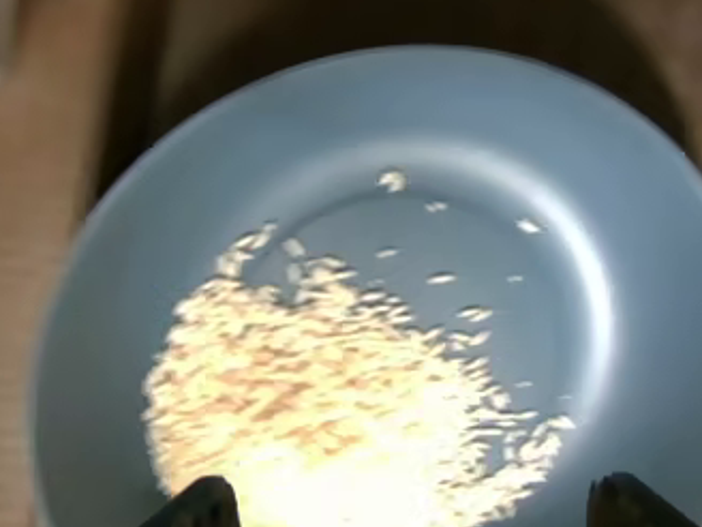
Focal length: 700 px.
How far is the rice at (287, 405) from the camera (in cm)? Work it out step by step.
Physical span ≈ 13.2 cm
Endpoints: (165, 343), (500, 515)
Span in the image = √((500 - 165)² + (515 - 343)²) = 377 px
Depth = focal length · physical span / span in the image = 700 · 13.2 / 377 = 24.5 cm
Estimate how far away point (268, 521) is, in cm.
23.0
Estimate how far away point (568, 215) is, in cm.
22.1
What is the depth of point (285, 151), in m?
0.195
